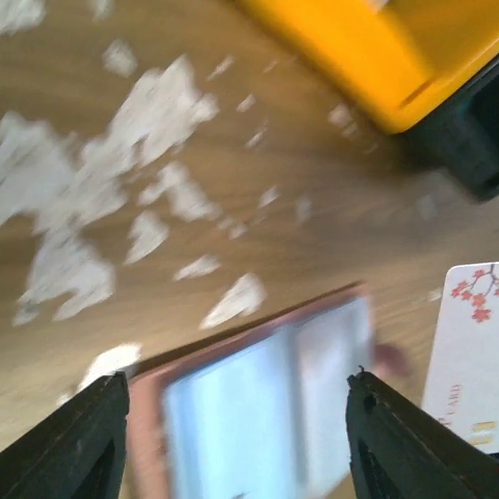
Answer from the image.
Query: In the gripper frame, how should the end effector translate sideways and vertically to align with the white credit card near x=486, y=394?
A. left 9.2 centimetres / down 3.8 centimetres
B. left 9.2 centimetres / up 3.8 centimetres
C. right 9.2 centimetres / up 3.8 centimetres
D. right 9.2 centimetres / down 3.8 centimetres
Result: D. right 9.2 centimetres / down 3.8 centimetres
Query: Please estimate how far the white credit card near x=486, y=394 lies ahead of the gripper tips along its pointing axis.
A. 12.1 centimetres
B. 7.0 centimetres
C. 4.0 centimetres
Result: C. 4.0 centimetres
